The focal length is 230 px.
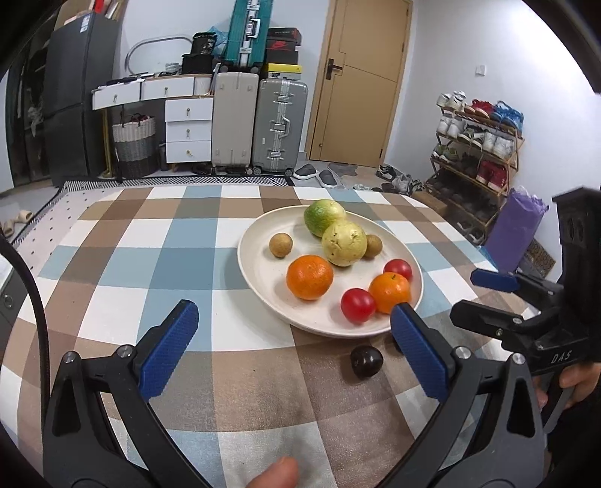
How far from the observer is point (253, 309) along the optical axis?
0.734 ft

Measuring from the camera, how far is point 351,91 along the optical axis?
6.697 ft

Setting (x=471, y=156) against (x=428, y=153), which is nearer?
(x=471, y=156)

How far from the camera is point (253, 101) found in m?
1.50

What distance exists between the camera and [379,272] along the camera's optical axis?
0.28 meters

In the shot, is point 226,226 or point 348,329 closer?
point 348,329

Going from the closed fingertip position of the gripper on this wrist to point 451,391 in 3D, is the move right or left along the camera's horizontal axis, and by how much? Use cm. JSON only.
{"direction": "right", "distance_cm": 4.9}

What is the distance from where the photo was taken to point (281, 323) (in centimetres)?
21.5

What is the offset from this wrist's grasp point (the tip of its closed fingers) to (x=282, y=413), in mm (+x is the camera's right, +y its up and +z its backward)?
(-9, -104, -9)

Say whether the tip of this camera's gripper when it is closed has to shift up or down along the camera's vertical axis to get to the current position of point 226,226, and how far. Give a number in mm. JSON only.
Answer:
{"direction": "up", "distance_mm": 48}

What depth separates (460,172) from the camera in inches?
56.18

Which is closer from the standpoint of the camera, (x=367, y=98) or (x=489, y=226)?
(x=489, y=226)

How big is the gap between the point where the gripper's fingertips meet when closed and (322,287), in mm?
96

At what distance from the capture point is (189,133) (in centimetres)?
159.7

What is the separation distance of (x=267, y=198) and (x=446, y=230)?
39.7 cm

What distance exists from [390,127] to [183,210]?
8.865 feet

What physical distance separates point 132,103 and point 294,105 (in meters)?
1.44

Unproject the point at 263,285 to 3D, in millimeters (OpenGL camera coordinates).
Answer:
(-33, -54, -245)

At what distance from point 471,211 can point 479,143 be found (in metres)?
0.52

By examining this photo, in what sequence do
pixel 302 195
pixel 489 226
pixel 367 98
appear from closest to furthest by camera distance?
pixel 302 195 < pixel 489 226 < pixel 367 98

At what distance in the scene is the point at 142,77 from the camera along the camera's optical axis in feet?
3.95

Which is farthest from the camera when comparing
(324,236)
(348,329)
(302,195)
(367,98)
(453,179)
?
(367,98)

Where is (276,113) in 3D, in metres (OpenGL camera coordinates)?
(-0.134, 0.901, -1.529)

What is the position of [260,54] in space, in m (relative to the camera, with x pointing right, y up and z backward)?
(-0.263, 1.401, -1.364)

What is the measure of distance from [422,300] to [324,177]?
167.9 centimetres

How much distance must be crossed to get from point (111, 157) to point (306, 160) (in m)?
2.02

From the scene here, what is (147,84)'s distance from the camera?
1205 millimetres
